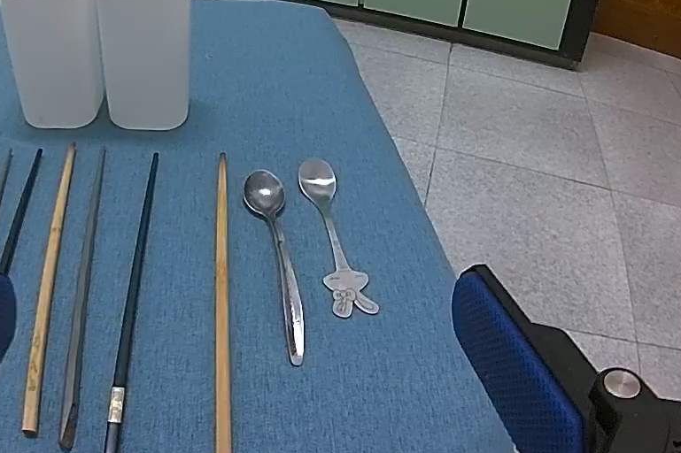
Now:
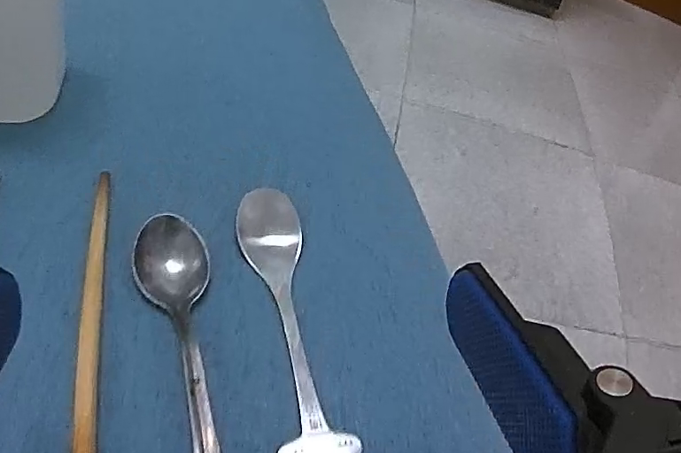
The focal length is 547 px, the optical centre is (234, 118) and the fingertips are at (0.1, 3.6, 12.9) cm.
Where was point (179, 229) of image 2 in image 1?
[267, 177]
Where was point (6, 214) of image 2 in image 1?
[165, 175]
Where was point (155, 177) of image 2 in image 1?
[250, 157]
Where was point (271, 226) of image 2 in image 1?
[317, 174]
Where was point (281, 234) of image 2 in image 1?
[323, 178]
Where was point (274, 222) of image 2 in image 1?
[319, 173]
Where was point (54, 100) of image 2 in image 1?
[185, 117]
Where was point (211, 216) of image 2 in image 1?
[284, 175]
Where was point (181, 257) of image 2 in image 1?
[269, 188]
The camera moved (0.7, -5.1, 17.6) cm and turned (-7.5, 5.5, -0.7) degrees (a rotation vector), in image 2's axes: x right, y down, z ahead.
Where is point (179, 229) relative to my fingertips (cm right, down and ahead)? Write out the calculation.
In image 1: (267, 177)
Lens distortion: small
With the camera's turn undone = (267, 177) rotated by (7.5, -5.5, 0.7) degrees = (214, 105)
Shift in y = 105 - 229 = -124 px
Pixels from centre = 105 - 118 = -13 px
Depth = (focal length * move down - pixels from centre * move ahead) / shift = (547 * (-5.1) - (-13) * 17.6) / (-124) = (-2789.7 - (-228.8)) / (-124) = -2560.9 / (-124) = 20.7 cm
Right of the camera = (x - centre x) * depth / focal length = (179 - 234) * 20.7 / 547 = -2.1 cm
Down from the camera = (y - centre y) * depth / focal length = (229 - 118) * 20.7 / 547 = 4.2 cm
From the fingertips = (right, down, depth) - fingertips = (-2.1, 4.2, 20.7) - (0.1, 3.6, 12.9) = (-2.2, 0.6, 7.8) cm
Between the fingers? no
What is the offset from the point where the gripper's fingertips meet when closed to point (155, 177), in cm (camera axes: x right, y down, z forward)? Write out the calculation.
In image 1: (250, 157)
Lens distortion: small
With the camera's turn undone = (250, 157) rotated by (7.5, -5.5, 0.7) degrees = (197, 85)
Shift in y = 85 - 177 = -92 px
Pixels from centre = 85 - 118 = -33 px
Depth = (focal length * move down - pixels from centre * move ahead) / shift = (547 * (-5.1) - (-33) * 17.6) / (-92) = (-2789.7 - (-580.8)) / (-92) = -2208.9 / (-92) = 24.0 cm
Right of the camera = (x - centre x) * depth / focal length = (155 - 234) * 24.0 / 547 = -3.5 cm
Down from the camera = (y - centre y) * depth / focal length = (177 - 118) * 24.0 / 547 = 2.6 cm
From the fingertips = (right, down, depth) - fingertips = (-3.5, 2.6, 24.0) - (0.1, 3.6, 12.9) = (-3.6, -1.0, 11.1) cm
Between the fingers? no
